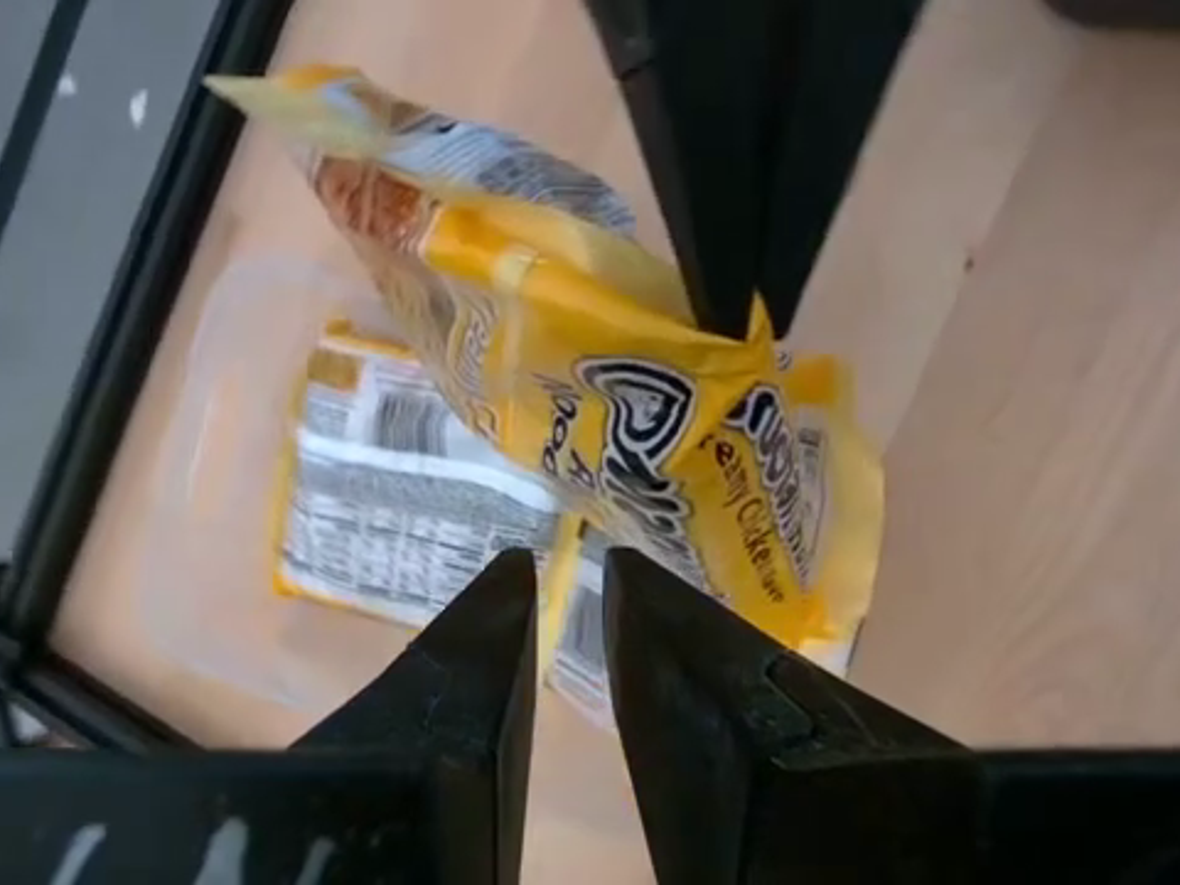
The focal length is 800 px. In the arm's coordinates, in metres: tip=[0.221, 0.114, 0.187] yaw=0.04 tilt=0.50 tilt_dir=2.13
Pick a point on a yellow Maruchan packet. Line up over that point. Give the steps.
Yellow Maruchan packet: pixel (687, 433)
Going straight down, the gripper lands at: (679, 544)
Error right in the picture ≈ 0.014 m
Error up in the picture ≈ 0.021 m
Picture right, in the arm's axes = (cos(yaw), sin(yaw)) = (cos(0.04), sin(0.04)) = (0.999, 0.040)
Picture up, in the arm's axes = (-sin(yaw), cos(yaw)) = (-0.040, 0.999)
Move = error right * picture right + error up * picture up = 0.014 * (0.999, 0.040) + 0.021 * (-0.040, 0.999) = (0.013, 0.022) m
Goal = tip + move = (0.221, 0.114) + (0.013, 0.022) = (0.234, 0.136) m
Length of the move = sqrt(0.013^2 + 0.022^2) = 0.026 m
Lined up before moving (within 0.02 m)? 0.026 >= 0.02, so no
